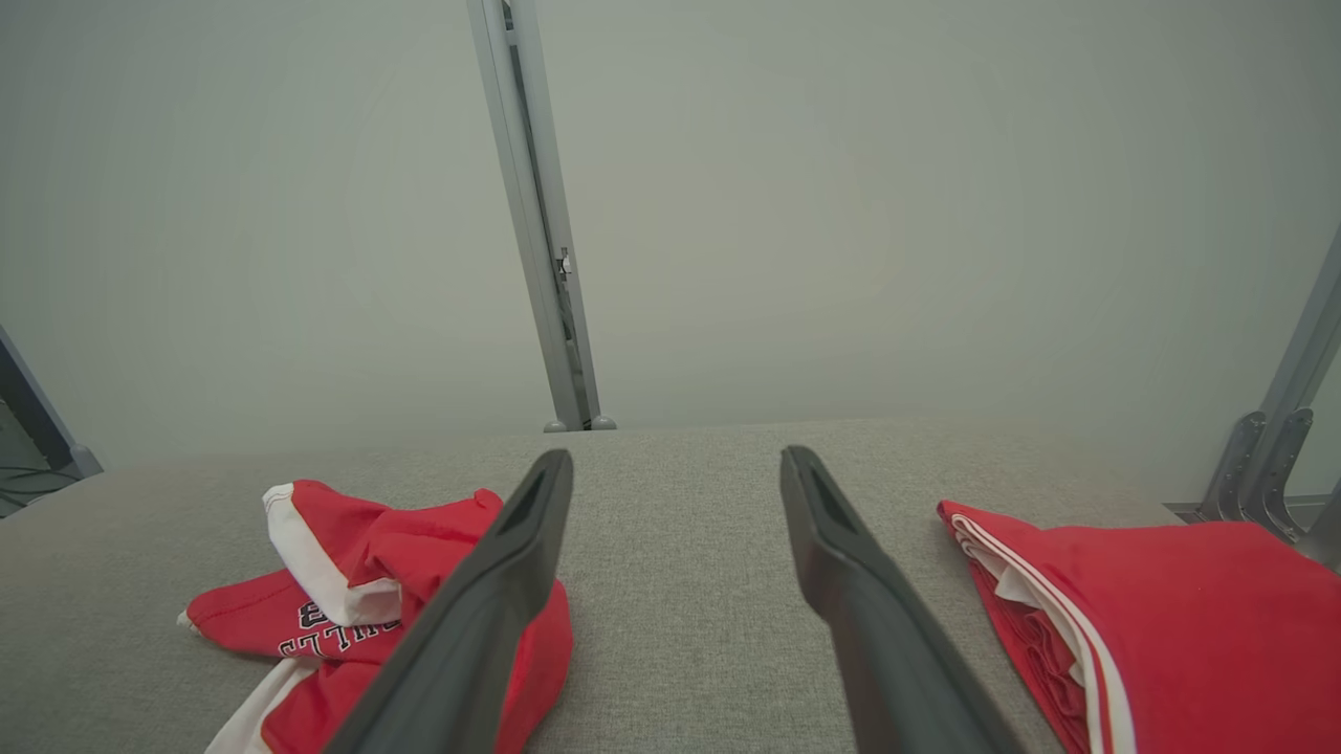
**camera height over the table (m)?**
0.221

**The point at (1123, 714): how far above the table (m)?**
0.019

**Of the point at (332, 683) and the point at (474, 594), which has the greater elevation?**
point at (474, 594)

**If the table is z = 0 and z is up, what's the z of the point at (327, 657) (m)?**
0.021

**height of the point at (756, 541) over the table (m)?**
0.000

